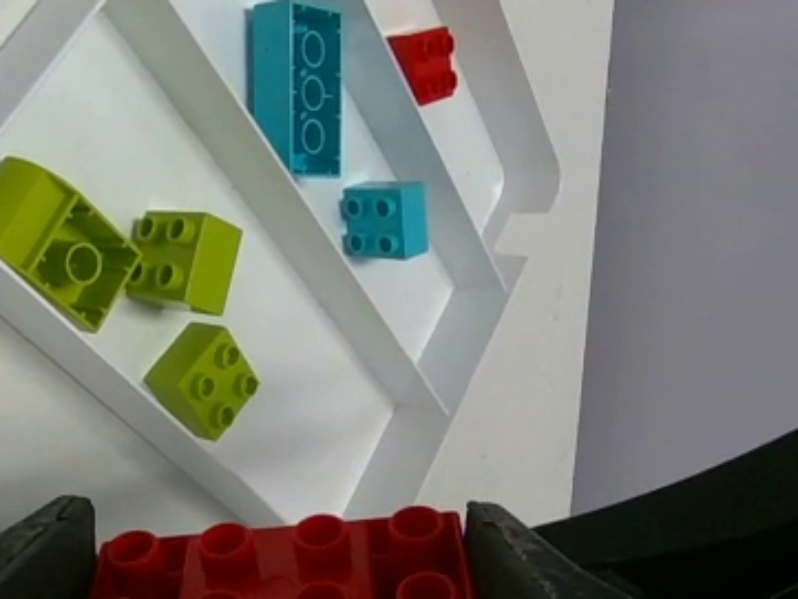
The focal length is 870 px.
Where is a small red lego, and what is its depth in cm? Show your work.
Pixel: (425, 51)
Edges: (418, 32), (439, 97)
Size in the image = √((439 - 418)² + (97 - 32)²) = 68 px
True size ≈ 3.0 cm
Depth = focal length · true size / size in the image = 870 · 3.0 / 68 = 38.4 cm
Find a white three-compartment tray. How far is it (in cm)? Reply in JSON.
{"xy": [116, 85], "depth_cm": 29.2}
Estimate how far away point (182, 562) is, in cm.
14.3
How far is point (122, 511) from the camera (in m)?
0.33
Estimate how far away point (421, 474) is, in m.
0.43
